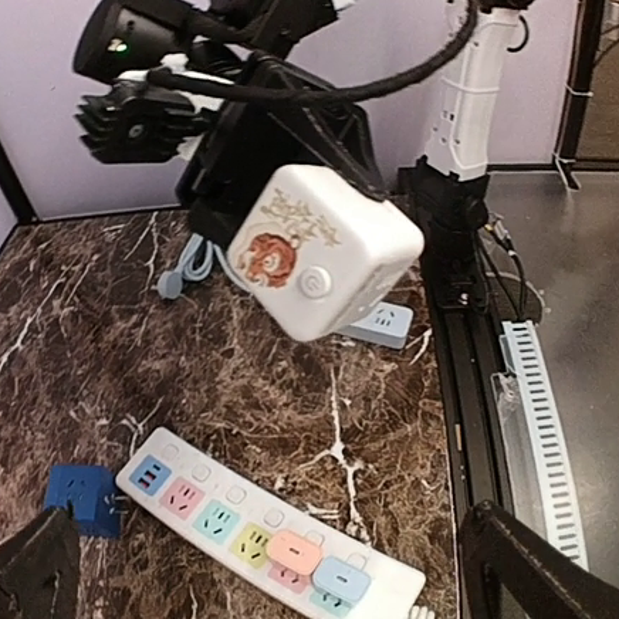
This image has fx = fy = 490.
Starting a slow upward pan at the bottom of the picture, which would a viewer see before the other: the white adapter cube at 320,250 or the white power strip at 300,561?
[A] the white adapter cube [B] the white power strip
B

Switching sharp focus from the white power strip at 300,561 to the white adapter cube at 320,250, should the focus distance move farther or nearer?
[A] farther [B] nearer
B

